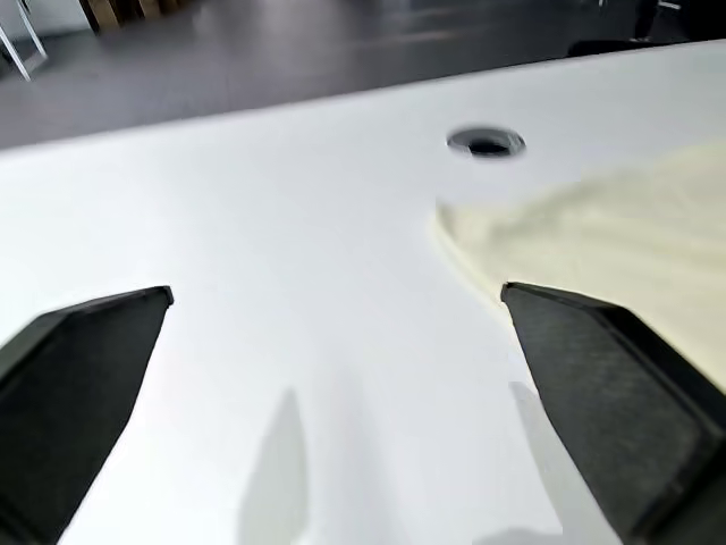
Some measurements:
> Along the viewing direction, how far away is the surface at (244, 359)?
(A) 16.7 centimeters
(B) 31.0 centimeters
A
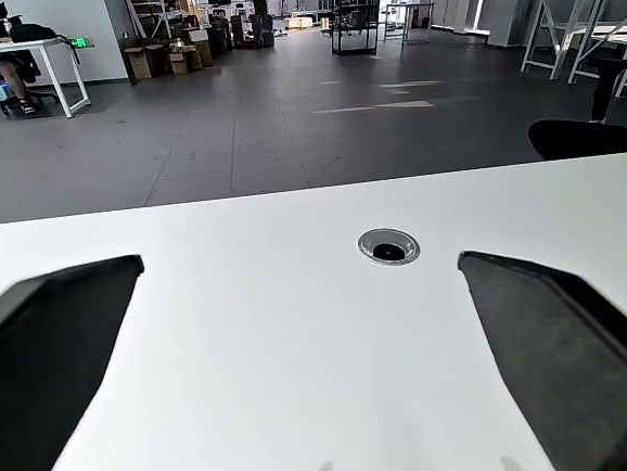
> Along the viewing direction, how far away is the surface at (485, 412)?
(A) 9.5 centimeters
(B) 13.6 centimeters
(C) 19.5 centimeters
C
